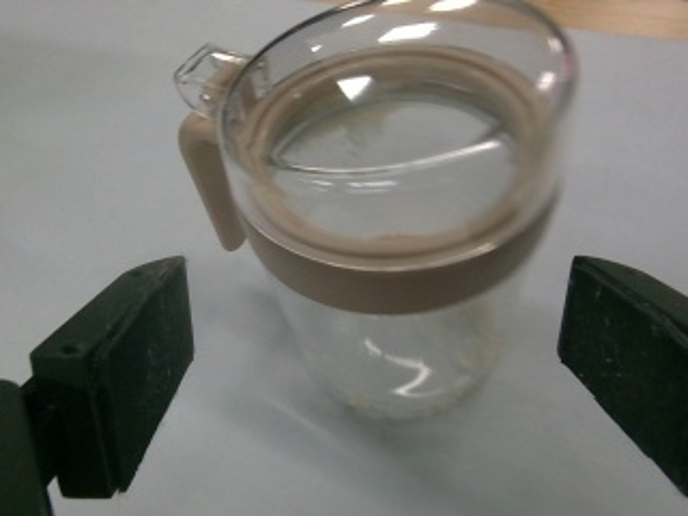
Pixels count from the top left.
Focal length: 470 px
Q1. Does the camera see the spot at (112,192) at a greater distance than the spot at (192,441)? Return JSON.
A1. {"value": true}

Q2. Distance of the spot at (308,433) from the lens in cm? Return JSON.
A2. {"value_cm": 16.2}

Q3. How far away does the spot at (392,375) sit from the point where this was shot in cm? Return JSON.
A3. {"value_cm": 17.0}

Q4. Who is nearer to the camera, the spot at (89,383) or the spot at (379,349)? Return JSON.
A4. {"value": "spot at (89,383)"}

Q5. Work out how far the spot at (572,441) is from the camera's viewpoint. [cm] Return JSON.
A5. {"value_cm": 14.8}

Q6. If you stretched a string from the spot at (112,192) straight to the spot at (89,383), how long would it be in cm? Return JSON.
A6. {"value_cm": 21.5}

